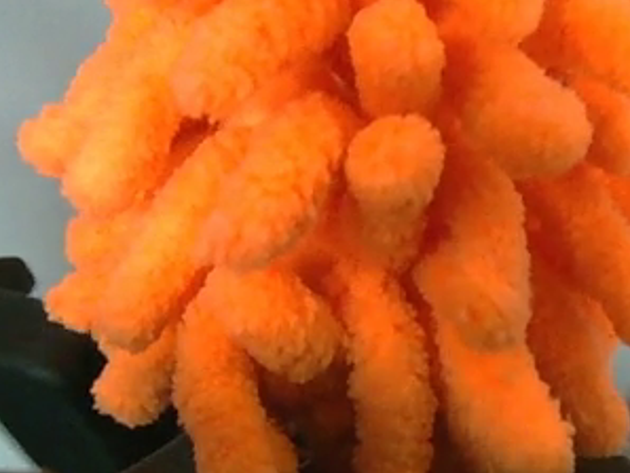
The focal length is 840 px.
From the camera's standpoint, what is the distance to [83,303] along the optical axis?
0.093m

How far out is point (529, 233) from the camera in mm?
87

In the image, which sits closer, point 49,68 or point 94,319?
point 94,319

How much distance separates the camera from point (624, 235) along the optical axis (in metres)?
0.086

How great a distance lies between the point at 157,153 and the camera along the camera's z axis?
0.084m

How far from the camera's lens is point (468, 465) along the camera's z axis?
0.086 m

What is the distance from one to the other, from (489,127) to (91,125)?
0.039m

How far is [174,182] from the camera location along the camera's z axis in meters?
0.084

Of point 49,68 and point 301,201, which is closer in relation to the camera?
point 301,201

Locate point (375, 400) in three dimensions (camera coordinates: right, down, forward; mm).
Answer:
(6, 16, 82)

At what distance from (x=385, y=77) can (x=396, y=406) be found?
0.032 meters

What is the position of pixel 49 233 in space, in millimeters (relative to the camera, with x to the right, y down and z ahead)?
(-112, -1, 373)

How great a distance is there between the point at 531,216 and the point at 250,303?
31mm

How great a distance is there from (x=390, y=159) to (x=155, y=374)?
0.115 feet

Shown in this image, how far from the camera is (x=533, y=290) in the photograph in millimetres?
86

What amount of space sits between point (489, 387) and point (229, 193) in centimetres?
3.1

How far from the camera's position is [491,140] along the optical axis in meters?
0.076

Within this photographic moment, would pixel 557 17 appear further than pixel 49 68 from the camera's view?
No

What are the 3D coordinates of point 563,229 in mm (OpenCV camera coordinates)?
(26, -1, 85)

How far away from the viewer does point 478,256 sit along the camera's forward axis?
78 mm

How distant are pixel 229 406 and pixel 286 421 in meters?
0.012
